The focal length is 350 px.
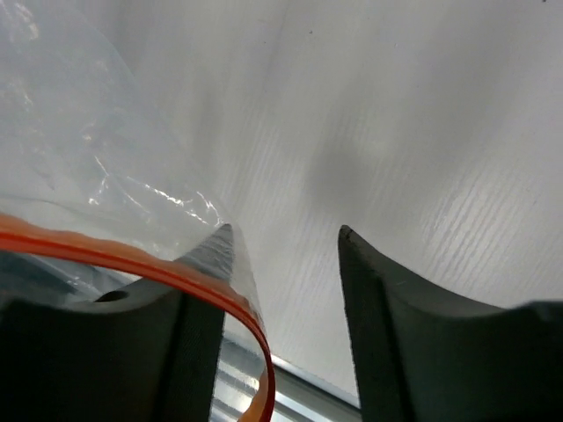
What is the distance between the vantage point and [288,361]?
0.28 meters

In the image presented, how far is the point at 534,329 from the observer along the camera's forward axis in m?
0.04

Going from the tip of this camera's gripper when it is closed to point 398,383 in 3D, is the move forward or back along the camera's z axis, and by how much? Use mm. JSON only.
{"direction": "back", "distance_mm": 73}

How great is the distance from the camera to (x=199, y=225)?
0.28 meters

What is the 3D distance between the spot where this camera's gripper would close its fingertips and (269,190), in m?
0.11

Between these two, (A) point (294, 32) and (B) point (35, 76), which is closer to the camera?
(A) point (294, 32)

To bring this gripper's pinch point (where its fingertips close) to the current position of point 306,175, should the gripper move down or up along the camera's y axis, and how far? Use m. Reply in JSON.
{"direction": "up", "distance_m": 0.043}

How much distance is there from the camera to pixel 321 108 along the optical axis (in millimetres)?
233

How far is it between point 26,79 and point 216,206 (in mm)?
203

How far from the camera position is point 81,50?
278 millimetres

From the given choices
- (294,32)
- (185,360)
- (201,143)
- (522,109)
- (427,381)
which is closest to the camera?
(427,381)

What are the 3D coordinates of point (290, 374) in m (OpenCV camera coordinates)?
(0.004, 0.133, 0.282)

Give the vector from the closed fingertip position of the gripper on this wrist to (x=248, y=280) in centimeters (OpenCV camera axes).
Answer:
(-2.8, 3.7, 12.4)

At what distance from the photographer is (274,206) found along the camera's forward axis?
257mm

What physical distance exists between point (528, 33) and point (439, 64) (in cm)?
4.7

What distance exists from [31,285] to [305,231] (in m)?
0.29

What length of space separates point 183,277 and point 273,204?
15.8 cm

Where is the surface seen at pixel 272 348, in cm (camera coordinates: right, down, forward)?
(-1.1, 11.1, 28.1)

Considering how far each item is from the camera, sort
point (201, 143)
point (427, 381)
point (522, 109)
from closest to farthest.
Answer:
point (427, 381) < point (522, 109) < point (201, 143)

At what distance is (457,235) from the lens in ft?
0.73

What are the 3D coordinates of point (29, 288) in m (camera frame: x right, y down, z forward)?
(-0.258, 0.076, 0.342)

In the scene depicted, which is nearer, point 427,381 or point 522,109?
point 427,381

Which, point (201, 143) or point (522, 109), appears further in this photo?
point (201, 143)

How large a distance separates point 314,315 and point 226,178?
0.12 meters

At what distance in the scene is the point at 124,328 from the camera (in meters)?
0.06

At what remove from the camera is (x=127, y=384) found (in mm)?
63

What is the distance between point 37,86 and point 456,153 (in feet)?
1.11
